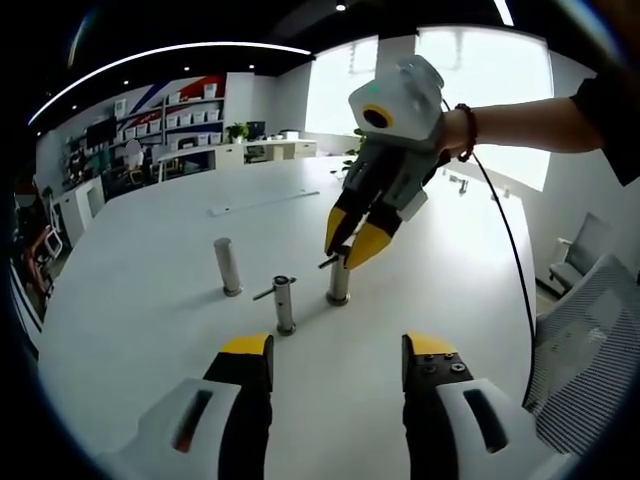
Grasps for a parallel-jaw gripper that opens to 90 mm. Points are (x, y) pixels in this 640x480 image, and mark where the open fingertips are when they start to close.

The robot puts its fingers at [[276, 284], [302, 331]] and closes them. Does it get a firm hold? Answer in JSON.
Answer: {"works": true}

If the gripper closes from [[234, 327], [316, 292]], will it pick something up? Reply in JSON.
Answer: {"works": true}

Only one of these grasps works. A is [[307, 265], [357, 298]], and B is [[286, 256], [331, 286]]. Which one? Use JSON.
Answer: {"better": "A", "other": "finger_hits_object"}

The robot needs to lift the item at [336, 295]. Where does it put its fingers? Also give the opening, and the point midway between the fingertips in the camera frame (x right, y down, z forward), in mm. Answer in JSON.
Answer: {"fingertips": [[306, 285], [361, 279]], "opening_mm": 60, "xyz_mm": [2, 40, 221]}

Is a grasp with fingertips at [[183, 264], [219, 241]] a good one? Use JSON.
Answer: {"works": false, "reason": "misses"}

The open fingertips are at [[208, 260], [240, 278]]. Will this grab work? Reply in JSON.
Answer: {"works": true}

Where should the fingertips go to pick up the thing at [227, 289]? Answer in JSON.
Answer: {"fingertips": [[209, 270], [245, 261]]}

